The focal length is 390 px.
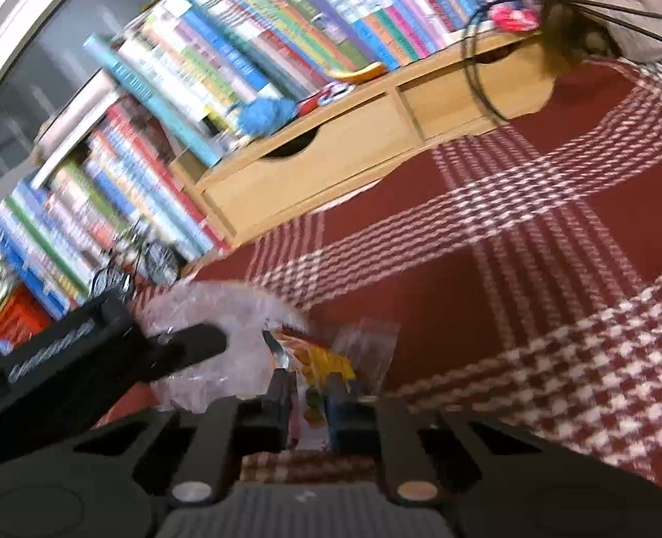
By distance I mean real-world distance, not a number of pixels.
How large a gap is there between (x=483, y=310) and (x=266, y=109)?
31.4 cm

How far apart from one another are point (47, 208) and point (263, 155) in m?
0.343

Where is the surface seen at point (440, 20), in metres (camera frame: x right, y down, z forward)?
(0.118, -0.260, 0.333)

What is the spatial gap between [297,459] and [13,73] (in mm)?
889

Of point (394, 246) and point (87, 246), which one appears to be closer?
point (394, 246)

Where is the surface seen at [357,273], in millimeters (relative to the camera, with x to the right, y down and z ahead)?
(19, 3, 274)

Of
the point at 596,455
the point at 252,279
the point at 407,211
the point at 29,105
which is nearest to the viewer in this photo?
the point at 596,455

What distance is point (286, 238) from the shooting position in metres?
0.377

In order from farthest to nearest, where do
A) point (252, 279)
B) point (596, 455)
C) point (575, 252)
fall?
point (252, 279)
point (575, 252)
point (596, 455)

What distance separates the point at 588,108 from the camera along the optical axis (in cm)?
25.6

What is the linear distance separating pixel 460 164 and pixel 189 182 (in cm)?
30.1

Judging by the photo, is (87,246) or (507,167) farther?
(87,246)

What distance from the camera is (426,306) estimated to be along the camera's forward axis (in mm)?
219

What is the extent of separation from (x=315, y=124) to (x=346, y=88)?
5.5cm

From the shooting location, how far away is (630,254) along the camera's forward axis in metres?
0.160

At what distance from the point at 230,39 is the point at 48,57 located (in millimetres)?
503

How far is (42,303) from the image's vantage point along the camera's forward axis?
0.508 m

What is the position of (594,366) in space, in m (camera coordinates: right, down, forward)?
(0.115, 0.040, 0.135)

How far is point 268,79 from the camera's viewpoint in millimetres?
415

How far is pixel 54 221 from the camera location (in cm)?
46.4

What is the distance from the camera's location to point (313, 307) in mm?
271

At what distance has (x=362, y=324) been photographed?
233mm
